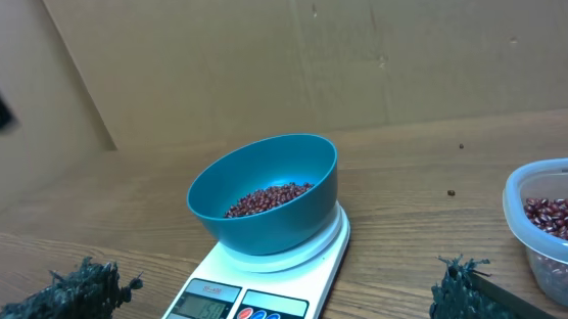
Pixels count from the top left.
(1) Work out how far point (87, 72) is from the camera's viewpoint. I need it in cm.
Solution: Roughly 88.9 cm from the viewpoint.
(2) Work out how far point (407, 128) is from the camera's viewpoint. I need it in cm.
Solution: Roughly 59.2 cm from the viewpoint.
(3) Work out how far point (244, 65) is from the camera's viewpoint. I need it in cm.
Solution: Roughly 68.9 cm from the viewpoint.
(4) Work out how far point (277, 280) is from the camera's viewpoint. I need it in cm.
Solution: Roughly 32.1 cm from the viewpoint.
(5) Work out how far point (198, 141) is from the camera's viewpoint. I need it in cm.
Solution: Roughly 84.1 cm from the viewpoint.
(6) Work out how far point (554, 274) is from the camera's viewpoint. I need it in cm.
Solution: Roughly 23.4 cm from the viewpoint.
